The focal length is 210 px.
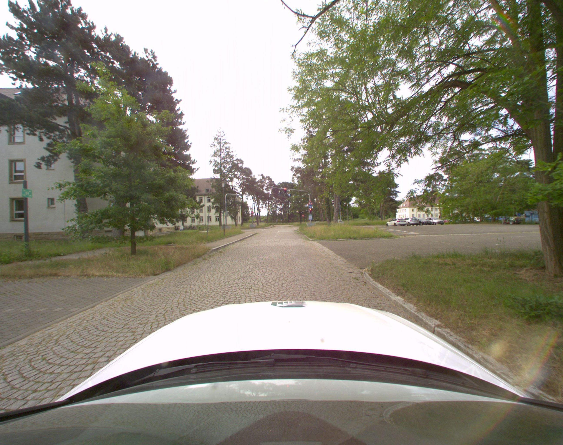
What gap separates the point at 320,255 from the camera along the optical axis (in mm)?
9458

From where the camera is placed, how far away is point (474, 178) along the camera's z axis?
106 ft

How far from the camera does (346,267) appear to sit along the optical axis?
6978 millimetres

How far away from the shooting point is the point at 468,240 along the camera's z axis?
1273 centimetres

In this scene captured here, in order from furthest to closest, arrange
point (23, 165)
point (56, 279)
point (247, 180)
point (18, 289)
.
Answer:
1. point (247, 180)
2. point (23, 165)
3. point (56, 279)
4. point (18, 289)

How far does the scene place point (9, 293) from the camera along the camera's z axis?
16.8 ft

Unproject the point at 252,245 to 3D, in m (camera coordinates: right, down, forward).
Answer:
(-2.12, 1.56, 13.57)

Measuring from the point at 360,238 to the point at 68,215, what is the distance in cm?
2590

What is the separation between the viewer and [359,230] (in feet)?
59.9

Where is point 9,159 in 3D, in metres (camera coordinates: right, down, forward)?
(-25.25, -5.59, 19.24)

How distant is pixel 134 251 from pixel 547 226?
1315 cm

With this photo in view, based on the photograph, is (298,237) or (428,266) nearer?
(428,266)

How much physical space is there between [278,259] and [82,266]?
680 cm

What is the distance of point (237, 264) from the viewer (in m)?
7.58

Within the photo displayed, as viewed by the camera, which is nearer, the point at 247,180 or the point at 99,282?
the point at 99,282

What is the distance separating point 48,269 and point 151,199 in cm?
371

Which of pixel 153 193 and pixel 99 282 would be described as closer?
pixel 99 282

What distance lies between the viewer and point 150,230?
9.06m

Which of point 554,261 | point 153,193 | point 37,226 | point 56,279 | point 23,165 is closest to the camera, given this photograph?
point 554,261

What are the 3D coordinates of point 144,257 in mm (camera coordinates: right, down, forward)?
(-5903, 1509, 8816)

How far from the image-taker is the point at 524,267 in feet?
15.4

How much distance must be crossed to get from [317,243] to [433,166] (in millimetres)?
9021

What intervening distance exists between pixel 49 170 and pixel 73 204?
3.70 m
